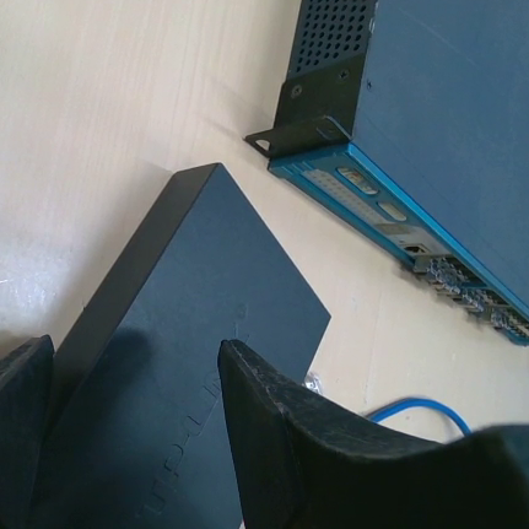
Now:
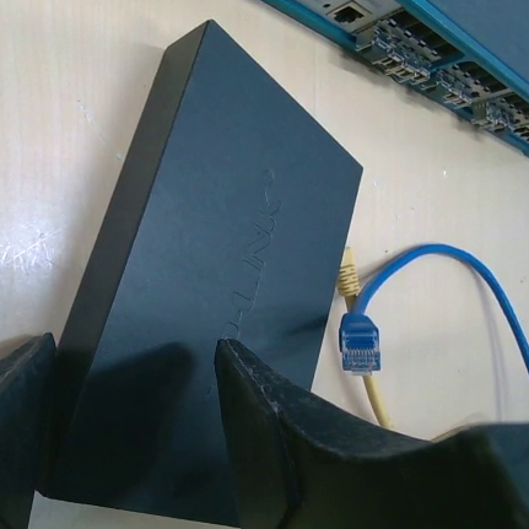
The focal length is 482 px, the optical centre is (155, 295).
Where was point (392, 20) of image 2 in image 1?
[443, 258]
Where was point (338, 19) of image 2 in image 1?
[406, 248]
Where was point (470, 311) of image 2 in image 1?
hidden
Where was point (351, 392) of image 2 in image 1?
hidden
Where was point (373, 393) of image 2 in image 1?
out of view
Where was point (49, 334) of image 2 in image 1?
moved
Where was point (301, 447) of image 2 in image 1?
on the gripper
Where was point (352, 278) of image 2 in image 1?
hidden
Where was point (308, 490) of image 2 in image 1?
on the gripper
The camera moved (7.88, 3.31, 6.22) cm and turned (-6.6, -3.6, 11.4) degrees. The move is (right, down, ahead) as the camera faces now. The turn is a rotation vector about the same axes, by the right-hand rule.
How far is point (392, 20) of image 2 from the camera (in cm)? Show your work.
Match in image 1: (443, 258)
Lens distortion: small
Corrected for the turn = (443, 258) rotated by (6.6, 3.6, -11.4) degrees = (473, 136)
Disparity in y = 136 - 20 = 116 px
Pixels from centre = 136 - 295 = -159 px
Depth = (focal length * move down - pixels from centre * move ahead) / disparity = (482 * 3.31 - (-159) * 6.22) / 116 = (1595.42 - (-988.98)) / 116 = 2584.4 / 116 = 22.3 cm
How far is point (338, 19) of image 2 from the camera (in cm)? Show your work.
Match in image 1: (406, 248)
Lens distortion: small
Corrected for the turn = (406, 248) rotated by (6.6, 3.6, -11.4) degrees = (432, 133)
Disparity in y = 133 - 19 = 114 px
Pixels from centre = 133 - 295 = -162 px
Depth = (focal length * move down - pixels from centre * move ahead) / disparity = (482 * 3.31 - (-162) * 6.22) / 114 = (1595.42 - (-1007.64)) / 114 = 2603.06 / 114 = 22.8 cm
